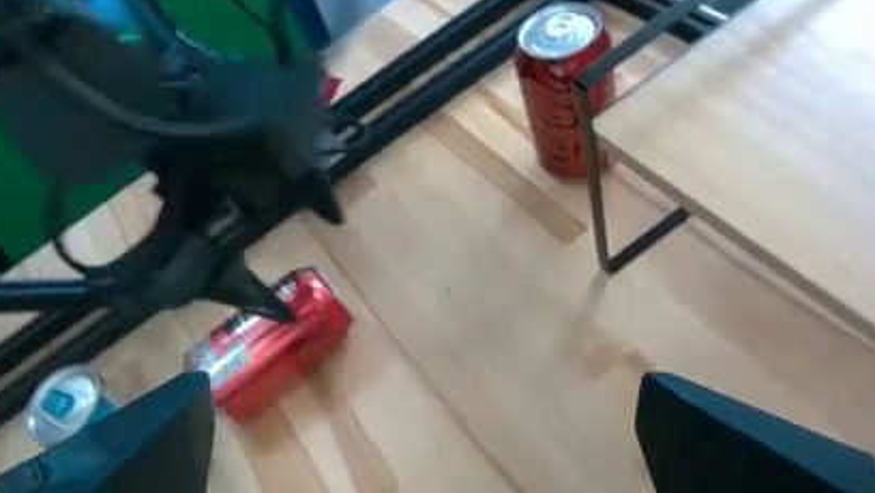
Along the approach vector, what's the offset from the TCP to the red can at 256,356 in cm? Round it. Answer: 35 cm
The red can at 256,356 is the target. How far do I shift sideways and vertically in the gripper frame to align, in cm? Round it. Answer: left: 10 cm, then down: 16 cm
